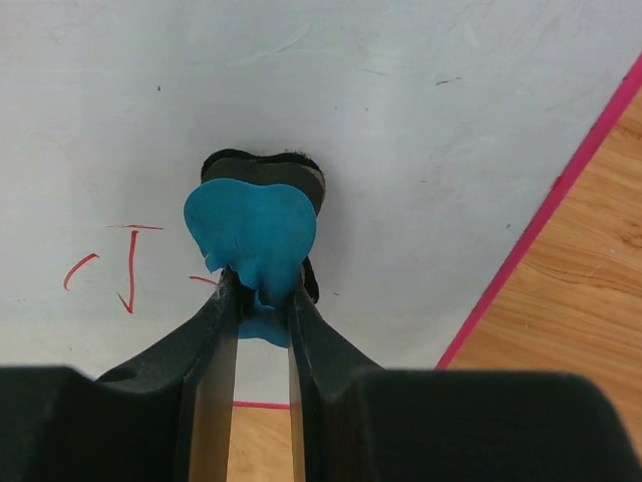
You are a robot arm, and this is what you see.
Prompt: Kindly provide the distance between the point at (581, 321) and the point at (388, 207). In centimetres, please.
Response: 27.0 centimetres

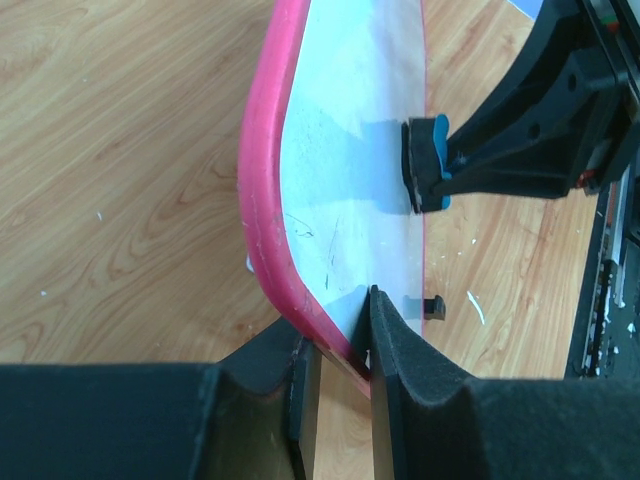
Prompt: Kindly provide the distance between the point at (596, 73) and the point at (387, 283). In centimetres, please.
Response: 12.2 centimetres

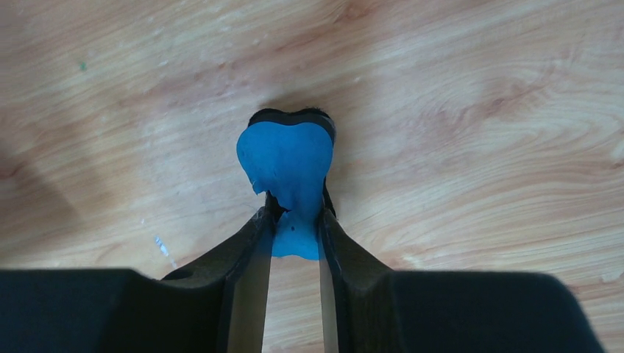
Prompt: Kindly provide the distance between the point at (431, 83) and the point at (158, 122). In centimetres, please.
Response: 12.5 centimetres

